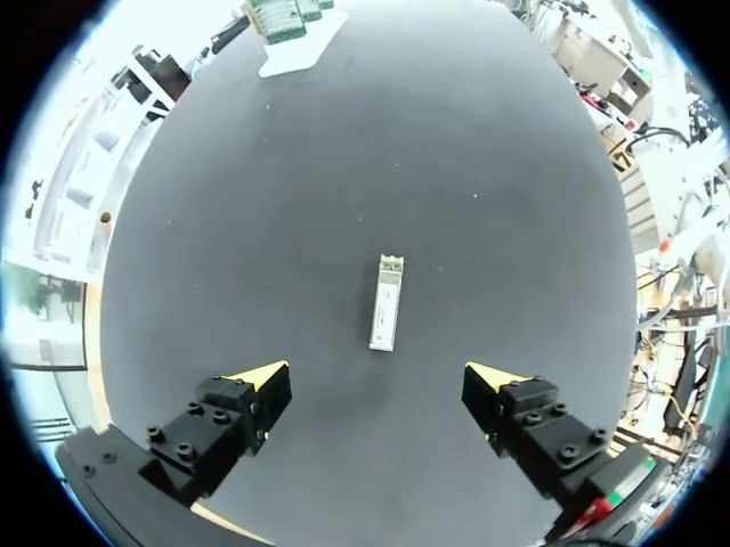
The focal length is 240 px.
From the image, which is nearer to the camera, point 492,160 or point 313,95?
point 492,160

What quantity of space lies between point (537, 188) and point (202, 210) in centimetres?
29.0

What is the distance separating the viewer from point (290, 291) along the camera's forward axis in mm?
151

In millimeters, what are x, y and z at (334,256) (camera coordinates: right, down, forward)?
(-26, -14, 153)

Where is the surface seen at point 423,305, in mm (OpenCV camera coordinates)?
(29, 17, 144)

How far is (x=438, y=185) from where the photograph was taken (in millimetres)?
157

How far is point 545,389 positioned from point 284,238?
0.557 ft

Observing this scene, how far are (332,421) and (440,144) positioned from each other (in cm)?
21.6

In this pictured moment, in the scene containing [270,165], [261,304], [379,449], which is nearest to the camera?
[379,449]

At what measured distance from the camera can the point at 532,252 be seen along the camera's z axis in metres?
0.145

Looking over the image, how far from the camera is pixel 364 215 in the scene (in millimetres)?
156

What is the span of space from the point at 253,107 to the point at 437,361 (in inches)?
11.93

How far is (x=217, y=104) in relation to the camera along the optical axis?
20.4cm

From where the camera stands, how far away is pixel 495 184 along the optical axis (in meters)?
0.155

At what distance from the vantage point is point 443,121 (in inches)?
6.63

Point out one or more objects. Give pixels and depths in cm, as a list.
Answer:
- module (387, 301): 13.8 cm

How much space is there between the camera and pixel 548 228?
5.78 inches

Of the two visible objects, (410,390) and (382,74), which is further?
(382,74)
